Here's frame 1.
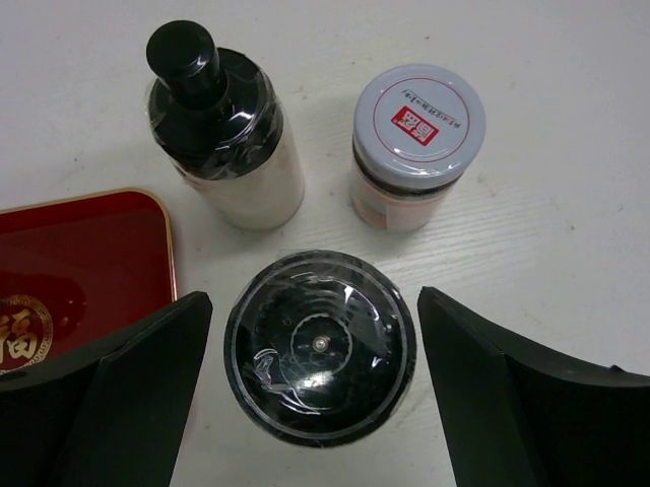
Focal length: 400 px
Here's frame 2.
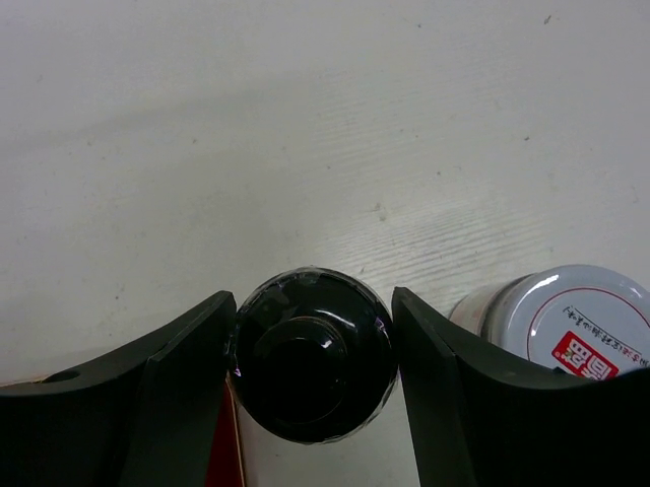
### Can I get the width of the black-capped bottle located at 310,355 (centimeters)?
5.0

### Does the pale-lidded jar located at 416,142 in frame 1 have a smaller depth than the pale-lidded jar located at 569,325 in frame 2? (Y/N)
N

